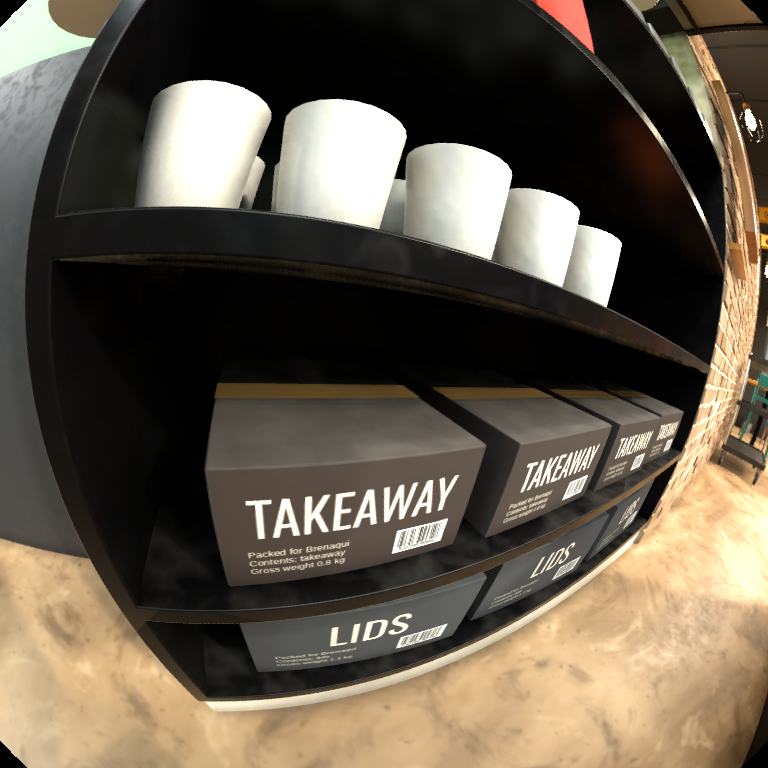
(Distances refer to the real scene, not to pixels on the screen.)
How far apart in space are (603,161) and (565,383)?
1.480 feet

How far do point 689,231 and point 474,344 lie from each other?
560mm

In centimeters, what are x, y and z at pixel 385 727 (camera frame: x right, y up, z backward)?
(0.2, -53.7, -28.2)

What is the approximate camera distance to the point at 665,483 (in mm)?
641

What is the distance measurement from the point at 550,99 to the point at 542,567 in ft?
2.253

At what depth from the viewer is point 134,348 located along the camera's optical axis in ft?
0.678

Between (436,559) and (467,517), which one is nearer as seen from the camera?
(436,559)

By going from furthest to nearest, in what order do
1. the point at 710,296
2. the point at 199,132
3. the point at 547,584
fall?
the point at 710,296 > the point at 547,584 > the point at 199,132

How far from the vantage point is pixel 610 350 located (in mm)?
829

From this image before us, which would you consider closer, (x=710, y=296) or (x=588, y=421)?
(x=588, y=421)

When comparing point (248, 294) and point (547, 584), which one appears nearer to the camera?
point (248, 294)

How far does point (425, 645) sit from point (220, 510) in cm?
40.4

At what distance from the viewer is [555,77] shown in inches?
7.38

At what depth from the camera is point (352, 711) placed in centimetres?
30.7

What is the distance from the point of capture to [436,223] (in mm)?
203

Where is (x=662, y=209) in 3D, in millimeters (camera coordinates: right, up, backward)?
(525, 329, -364)

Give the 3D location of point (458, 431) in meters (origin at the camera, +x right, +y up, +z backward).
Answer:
(0.068, -0.043, -0.280)

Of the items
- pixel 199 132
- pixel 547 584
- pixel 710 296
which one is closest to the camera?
pixel 199 132

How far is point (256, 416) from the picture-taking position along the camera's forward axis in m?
0.244

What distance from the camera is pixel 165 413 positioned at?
12.17 inches

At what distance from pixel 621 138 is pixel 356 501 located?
0.531 m

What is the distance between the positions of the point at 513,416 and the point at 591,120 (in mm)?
402

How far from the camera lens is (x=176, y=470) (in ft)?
1.056
